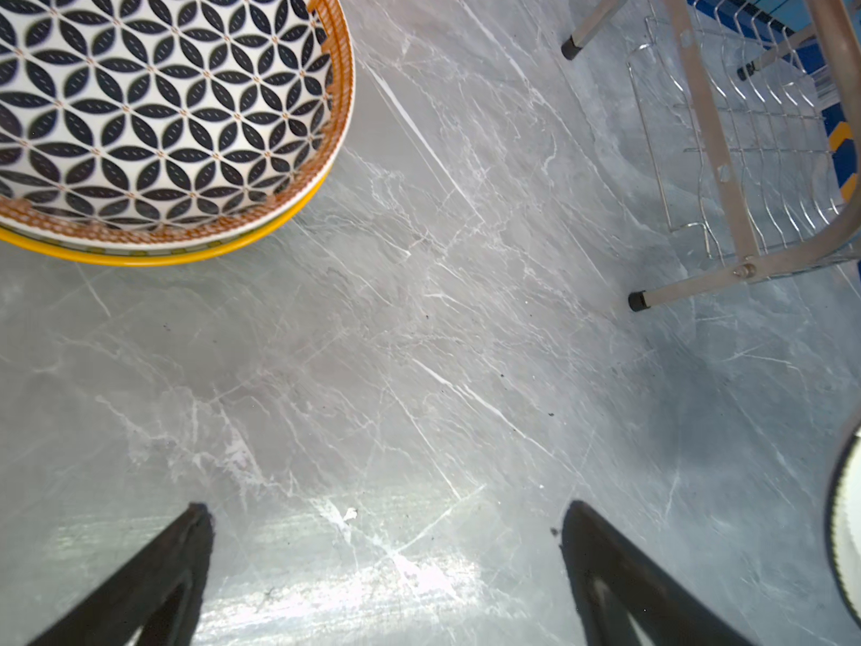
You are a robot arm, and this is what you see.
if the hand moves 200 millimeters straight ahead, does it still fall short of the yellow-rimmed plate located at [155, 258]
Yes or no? No
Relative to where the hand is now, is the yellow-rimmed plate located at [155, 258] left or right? Left
